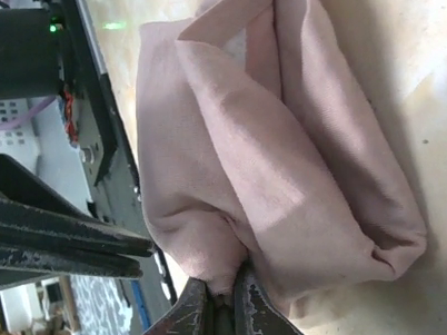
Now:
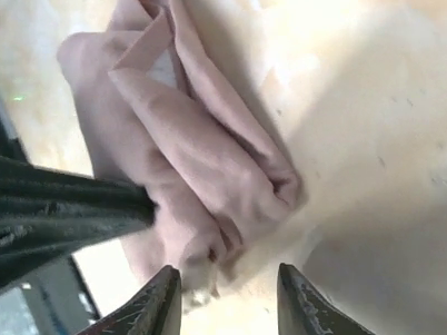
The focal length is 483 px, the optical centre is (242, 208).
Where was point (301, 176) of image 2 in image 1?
[437, 239]
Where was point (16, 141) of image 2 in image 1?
[105, 77]
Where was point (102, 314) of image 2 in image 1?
[174, 280]
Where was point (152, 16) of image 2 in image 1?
out of view
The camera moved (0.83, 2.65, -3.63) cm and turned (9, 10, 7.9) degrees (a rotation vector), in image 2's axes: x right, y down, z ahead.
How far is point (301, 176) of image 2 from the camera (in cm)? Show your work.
In image 1: (437, 239)
Lens distortion: small
With the camera's turn undone = (437, 239) rotated by (-9, -10, -7.9) degrees = (355, 292)
Parallax in y = 292 - 176 = 116 px
Pixels from centre = 292 - 208 = 84 px
Depth = (focal length * move down - pixels from centre * move ahead) / parallax = (483 * 2.65 - 84 * (-3.63)) / 116 = (1279.95 - (-304.92)) / 116 = 1584.87 / 116 = 13.7 cm
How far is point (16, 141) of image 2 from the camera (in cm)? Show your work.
In image 1: (105, 77)
Lens distortion: small
With the camera's turn undone = (105, 77) rotated by (-9, -10, -7.9) degrees = (1, 176)
Parallax in y = 176 - 141 = 35 px
Pixels from centre = 176 - 208 = -32 px
Depth = (focal length * move down - pixels from centre * move ahead) / parallax = (483 * 2.65 - (-32) * (-3.63)) / 35 = (1279.95 - 116.16) / 35 = 1163.79 / 35 = 33.3 cm
